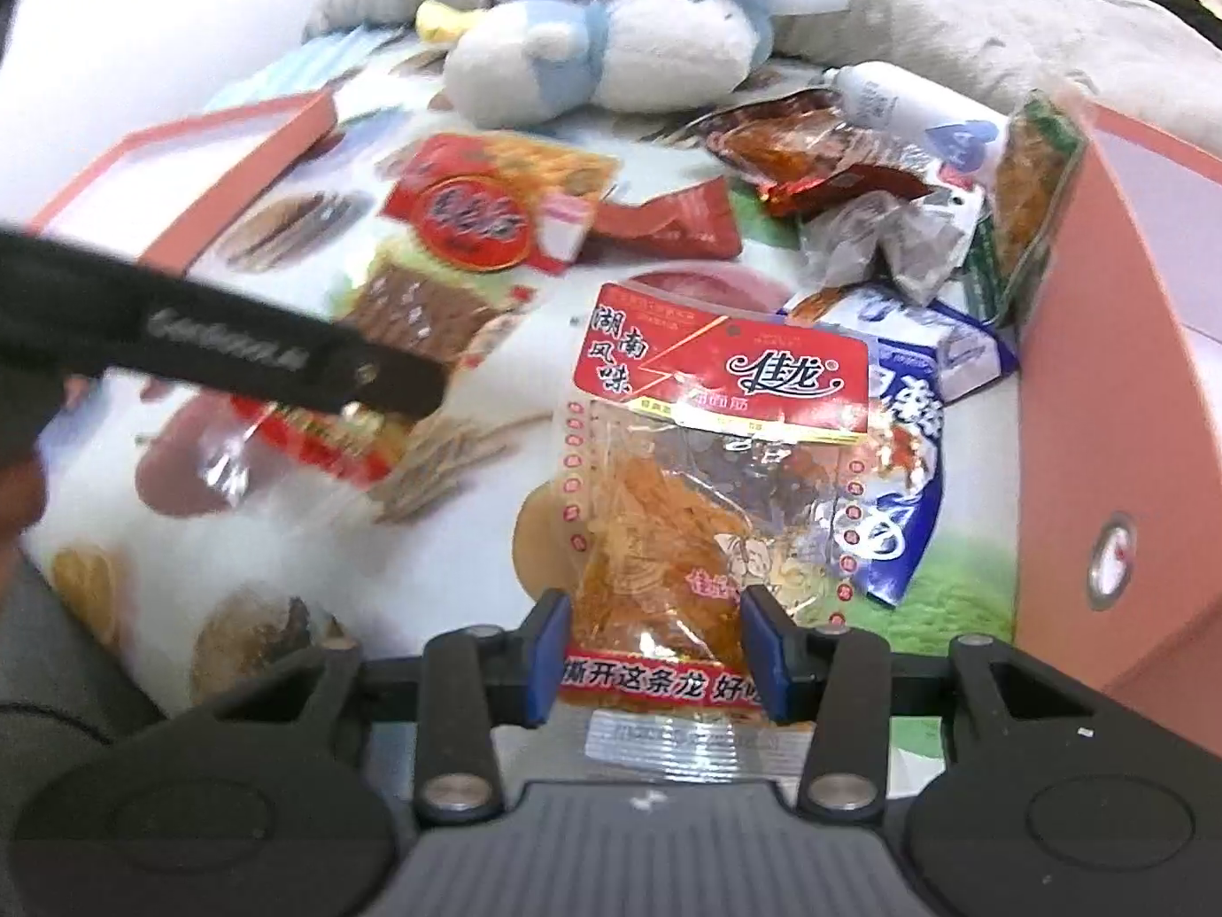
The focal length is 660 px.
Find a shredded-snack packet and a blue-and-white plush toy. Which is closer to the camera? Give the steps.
Shredded-snack packet: pixel (712, 431), depth ≈ 18.1 cm
Blue-and-white plush toy: pixel (668, 47), depth ≈ 38.0 cm
Comparison: 18.1 < 38.0
Answer: shredded-snack packet
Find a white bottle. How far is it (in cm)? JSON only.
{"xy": [889, 98], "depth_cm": 39.6}
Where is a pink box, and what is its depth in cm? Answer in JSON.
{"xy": [1170, 238], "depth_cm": 28.2}
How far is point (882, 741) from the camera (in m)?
0.066
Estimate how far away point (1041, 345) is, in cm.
25.7
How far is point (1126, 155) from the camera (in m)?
0.264
